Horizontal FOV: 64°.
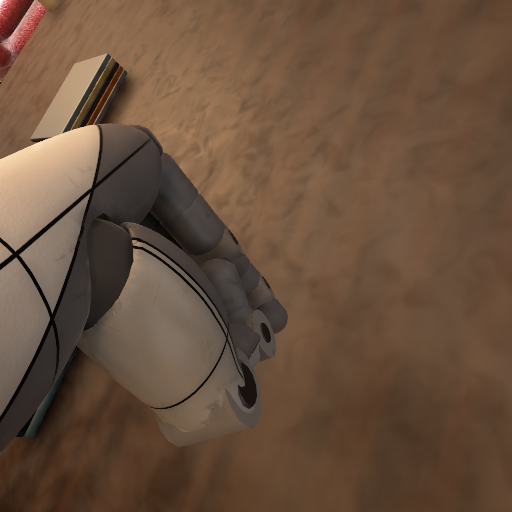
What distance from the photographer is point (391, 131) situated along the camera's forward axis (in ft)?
1.03

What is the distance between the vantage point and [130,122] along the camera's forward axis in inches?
21.94

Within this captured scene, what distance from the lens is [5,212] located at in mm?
67

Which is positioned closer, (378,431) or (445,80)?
(378,431)

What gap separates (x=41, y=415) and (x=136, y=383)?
364mm

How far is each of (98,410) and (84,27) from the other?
2.679 feet

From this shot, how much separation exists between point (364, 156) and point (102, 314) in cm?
27.6

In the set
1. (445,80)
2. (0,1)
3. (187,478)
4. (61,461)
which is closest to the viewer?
(187,478)

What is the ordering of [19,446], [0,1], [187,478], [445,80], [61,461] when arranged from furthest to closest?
[0,1] → [19,446] → [61,461] → [445,80] → [187,478]

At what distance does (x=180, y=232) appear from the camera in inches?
5.89

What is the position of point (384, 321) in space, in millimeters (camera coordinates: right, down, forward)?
(80, 41, 255)

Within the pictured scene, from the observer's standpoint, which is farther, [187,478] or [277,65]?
[277,65]

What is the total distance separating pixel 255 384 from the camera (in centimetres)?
11.7

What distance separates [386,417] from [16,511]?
1.122 ft

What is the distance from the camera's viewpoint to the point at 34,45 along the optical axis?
1.01 m

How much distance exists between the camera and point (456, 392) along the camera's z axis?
8.60 inches

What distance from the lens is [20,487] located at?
372mm

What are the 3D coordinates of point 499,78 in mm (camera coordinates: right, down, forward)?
(169, -123, 283)

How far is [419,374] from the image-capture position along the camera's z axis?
23.2 cm

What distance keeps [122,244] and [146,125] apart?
486 mm

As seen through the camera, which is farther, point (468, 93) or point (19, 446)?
point (19, 446)

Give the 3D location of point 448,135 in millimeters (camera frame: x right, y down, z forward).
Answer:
(135, -84, 286)

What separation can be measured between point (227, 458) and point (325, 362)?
0.305 feet
